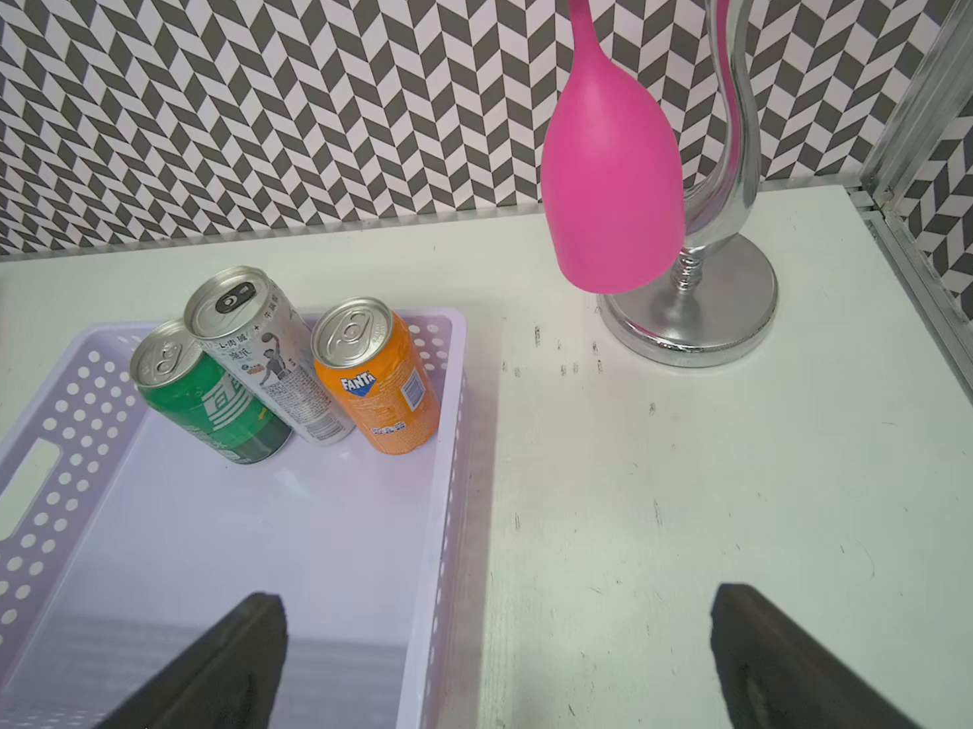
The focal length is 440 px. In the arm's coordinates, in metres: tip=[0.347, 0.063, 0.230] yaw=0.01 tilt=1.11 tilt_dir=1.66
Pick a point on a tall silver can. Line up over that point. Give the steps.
Tall silver can: pixel (245, 322)
Spot straight below the gripper: (527, 671)
Error right in the image ~ -0.149 m
Error up in the image ~ 0.152 m
Image right, in the arm's axes = (cos(yaw), sin(yaw)) = (cos(0.01), sin(0.01)) = (1.000, 0.010)
Image up, in the arm's axes = (-sin(yaw), cos(yaw)) = (-0.010, 1.000)
Move = error right * image right + error up * image up = -0.149 * (1.000, 0.010) + 0.152 * (-0.010, 1.000) = (-0.151, 0.151) m
Target = tip + move = (0.347, 0.063) + (-0.151, 0.151) = (0.196, 0.214) m
Length of the move = sqrt((-0.151)**2 + 0.151**2) = 0.214 m
Lined up before the move (within 0.02 m)? 0.214 >= 0.02, so no
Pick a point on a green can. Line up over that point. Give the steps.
Green can: pixel (188, 388)
Spot straight below the gripper: (527, 671)
Error right in the image ~ -0.209 m
Error up in the image ~ 0.137 m
Image right, in the arm's axes = (cos(yaw), sin(yaw)) = (cos(0.01), sin(0.01)) = (1.000, 0.010)
Image up, in the arm's axes = (-sin(yaw), cos(yaw)) = (-0.010, 1.000)
Move = error right * image right + error up * image up = -0.209 * (1.000, 0.010) + 0.137 * (-0.010, 1.000) = (-0.210, 0.135) m
Target = tip + move = (0.347, 0.063) + (-0.210, 0.135) = (0.137, 0.198) m
Length of the move = sqrt((-0.210)**2 + 0.135**2) = 0.250 m
Lined up before the move (within 0.02 m)? 0.250 >= 0.02, so no
